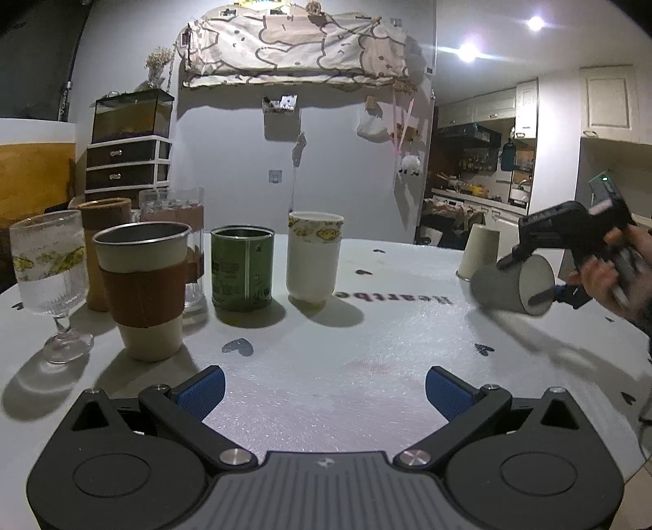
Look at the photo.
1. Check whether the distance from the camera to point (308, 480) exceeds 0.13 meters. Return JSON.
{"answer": false}
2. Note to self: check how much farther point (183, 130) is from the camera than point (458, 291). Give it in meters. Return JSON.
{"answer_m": 0.569}
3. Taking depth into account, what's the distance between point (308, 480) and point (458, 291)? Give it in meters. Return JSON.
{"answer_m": 0.461}
